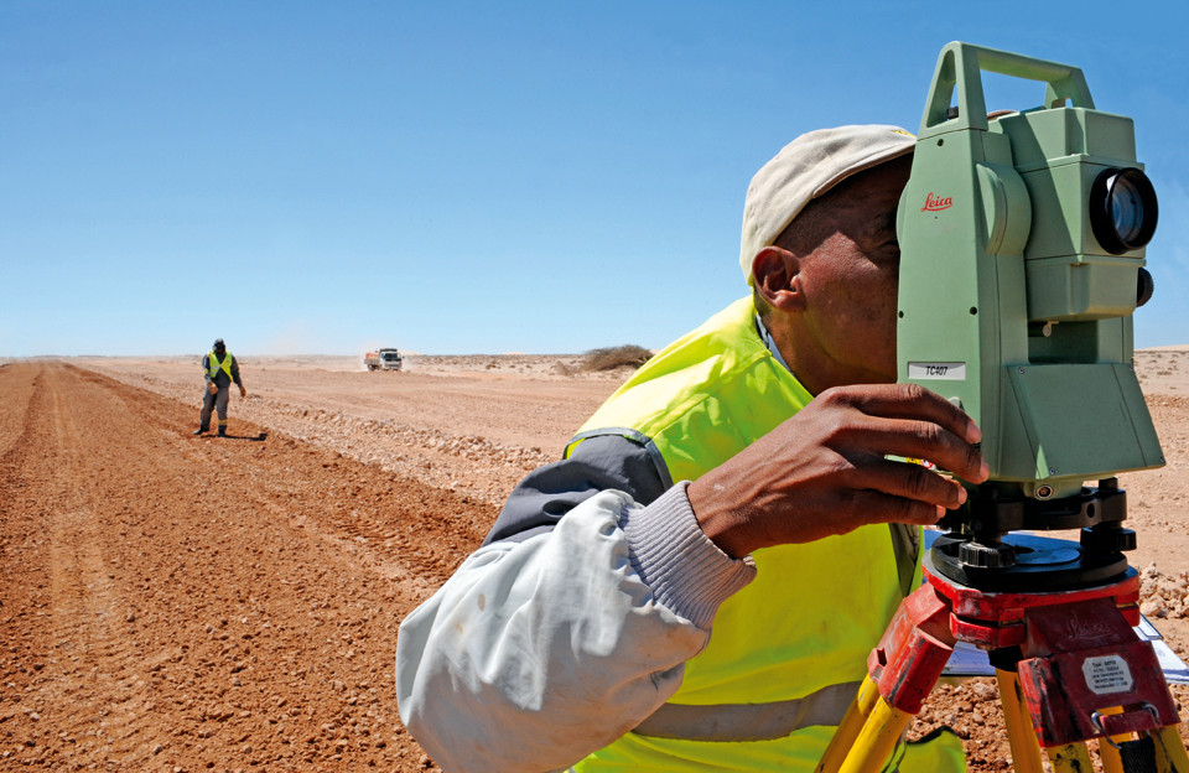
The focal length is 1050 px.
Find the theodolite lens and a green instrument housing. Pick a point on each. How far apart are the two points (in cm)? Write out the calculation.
Theodolite lens: at (1122, 209), depth ≈ 71.8 cm
Green instrument housing: at (1023, 276), depth ≈ 72.2 cm
Gap across the image ≈ 8.0 cm
Depth gap = 72.2 - 71.8 = 0.4 cm
Straight-line distance = √(gap across the image² + depth gap²) = √(8.0² + 0.4²) = 8.0 cm
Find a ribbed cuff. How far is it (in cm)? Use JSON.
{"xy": [681, 558], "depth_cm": 61.0}
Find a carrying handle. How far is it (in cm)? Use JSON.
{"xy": [971, 92], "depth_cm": 72.2}
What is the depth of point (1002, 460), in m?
0.698
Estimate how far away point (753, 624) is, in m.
0.793
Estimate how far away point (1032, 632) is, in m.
0.639
